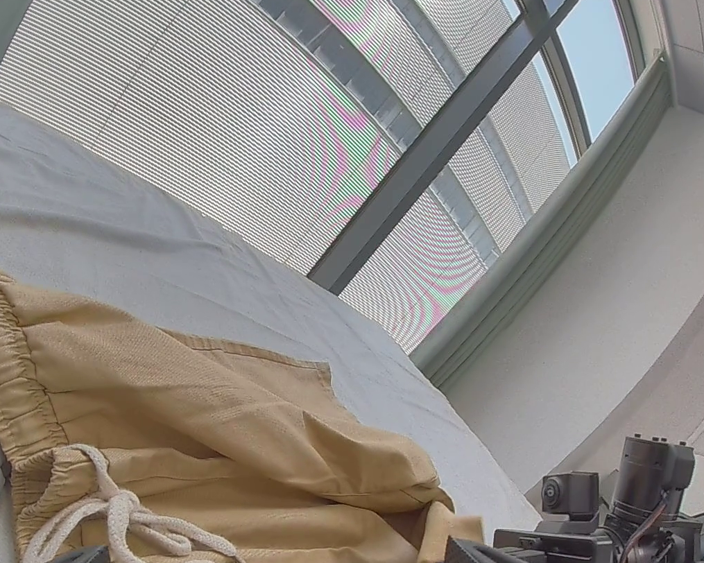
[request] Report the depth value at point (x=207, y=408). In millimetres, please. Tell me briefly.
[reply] In camera coordinates, point (x=207, y=408) has a depth of 173 millimetres.
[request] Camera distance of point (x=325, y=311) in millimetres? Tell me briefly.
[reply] The distance from the camera to point (x=325, y=311) is 1018 millimetres.
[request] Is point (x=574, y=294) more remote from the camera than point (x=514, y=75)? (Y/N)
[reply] Y
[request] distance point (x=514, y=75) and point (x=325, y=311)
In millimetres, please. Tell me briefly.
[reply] The estimated distance from point (x=325, y=311) to point (x=514, y=75) is 1333 millimetres.
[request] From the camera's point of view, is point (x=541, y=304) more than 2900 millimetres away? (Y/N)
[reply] N
